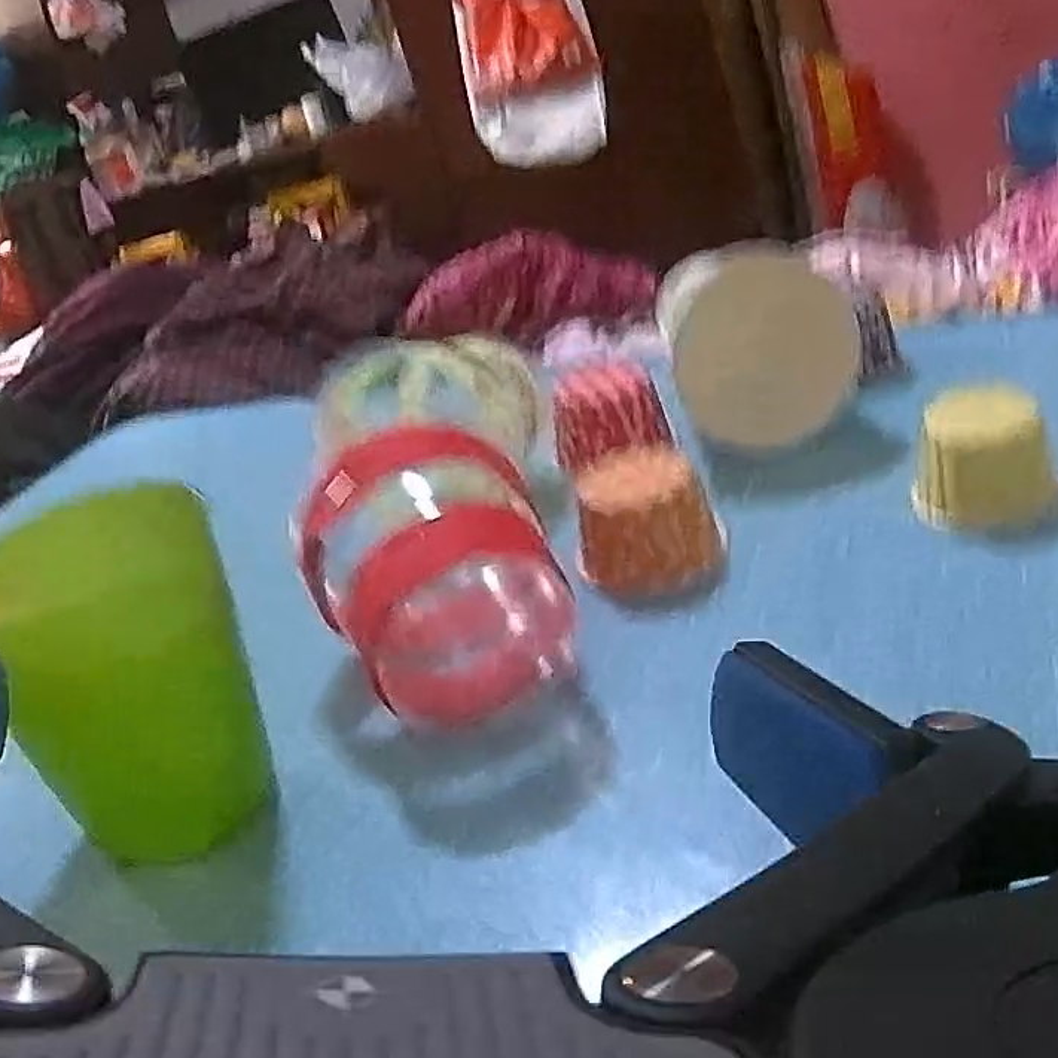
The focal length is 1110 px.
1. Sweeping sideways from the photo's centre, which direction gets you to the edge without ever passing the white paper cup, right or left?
left
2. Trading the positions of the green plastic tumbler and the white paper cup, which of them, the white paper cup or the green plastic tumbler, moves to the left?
the white paper cup
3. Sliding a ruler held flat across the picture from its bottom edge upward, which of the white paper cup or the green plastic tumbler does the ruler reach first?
the green plastic tumbler
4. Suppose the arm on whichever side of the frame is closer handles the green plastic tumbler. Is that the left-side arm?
yes
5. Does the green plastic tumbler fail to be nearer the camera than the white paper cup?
no
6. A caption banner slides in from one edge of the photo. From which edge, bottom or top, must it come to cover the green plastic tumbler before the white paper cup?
bottom
